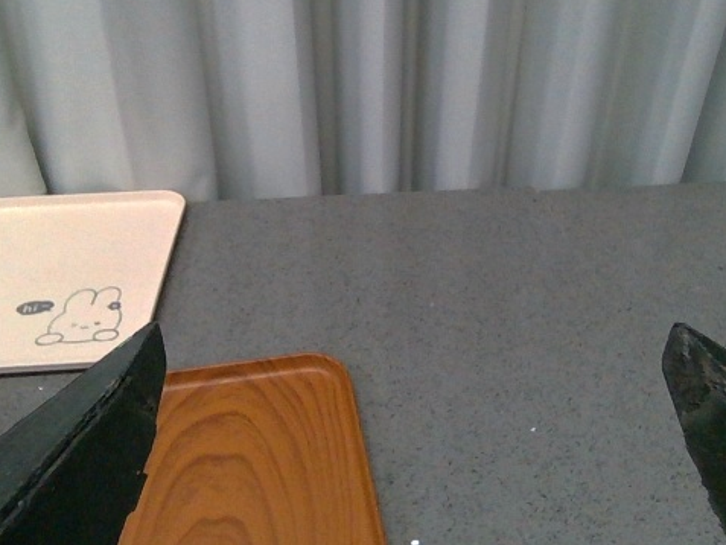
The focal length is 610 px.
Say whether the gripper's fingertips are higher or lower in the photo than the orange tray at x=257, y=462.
higher
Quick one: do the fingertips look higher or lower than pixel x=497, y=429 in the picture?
higher
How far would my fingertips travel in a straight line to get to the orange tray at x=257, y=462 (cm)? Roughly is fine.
35 cm
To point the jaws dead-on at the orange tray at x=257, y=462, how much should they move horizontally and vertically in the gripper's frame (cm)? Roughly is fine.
left: 7 cm, then down: 28 cm
